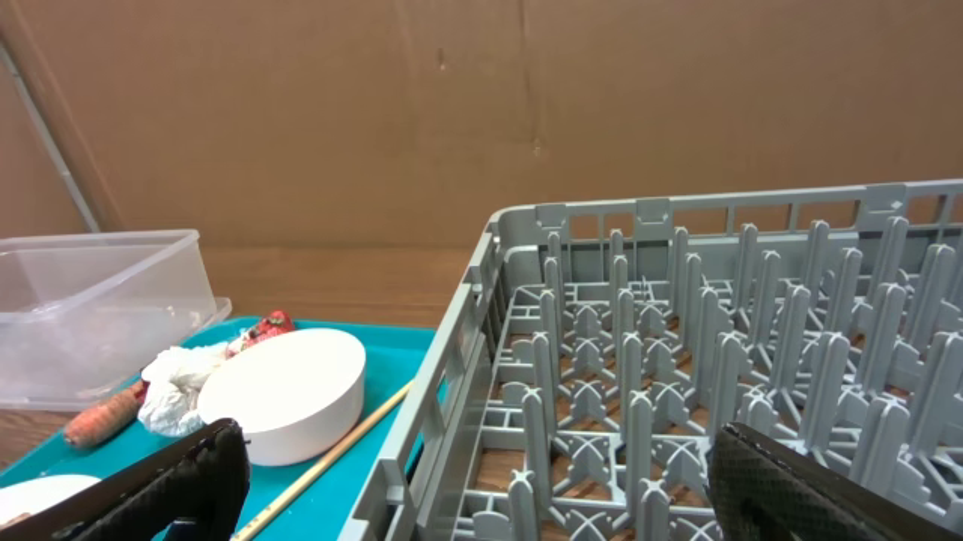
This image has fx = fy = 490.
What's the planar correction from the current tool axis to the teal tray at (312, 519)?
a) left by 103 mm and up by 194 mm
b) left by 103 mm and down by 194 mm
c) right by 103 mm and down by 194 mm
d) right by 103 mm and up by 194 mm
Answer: b)
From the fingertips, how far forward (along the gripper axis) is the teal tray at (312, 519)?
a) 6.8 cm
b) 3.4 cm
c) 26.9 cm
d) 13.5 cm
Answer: d)
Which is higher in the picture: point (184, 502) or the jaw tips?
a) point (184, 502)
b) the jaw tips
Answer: b)
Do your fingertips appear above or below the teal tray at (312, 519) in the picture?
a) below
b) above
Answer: b)
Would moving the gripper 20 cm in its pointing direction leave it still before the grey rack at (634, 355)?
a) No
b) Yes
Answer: a)
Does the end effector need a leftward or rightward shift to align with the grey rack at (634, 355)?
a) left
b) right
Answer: b)
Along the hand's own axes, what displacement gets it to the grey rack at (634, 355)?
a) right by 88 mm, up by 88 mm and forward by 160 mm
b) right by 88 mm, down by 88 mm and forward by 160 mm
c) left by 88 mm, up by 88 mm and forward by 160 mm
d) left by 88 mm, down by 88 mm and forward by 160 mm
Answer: b)
